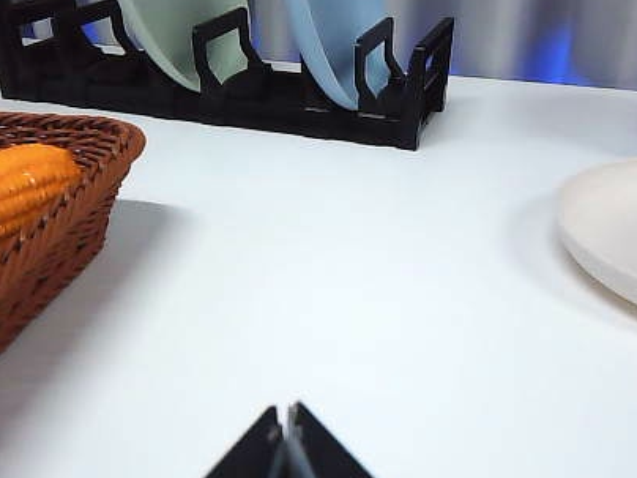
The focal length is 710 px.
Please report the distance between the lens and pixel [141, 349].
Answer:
About 12.7 in
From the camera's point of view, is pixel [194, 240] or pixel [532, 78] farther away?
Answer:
Pixel [532, 78]
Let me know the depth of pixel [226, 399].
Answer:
About 11.5 in
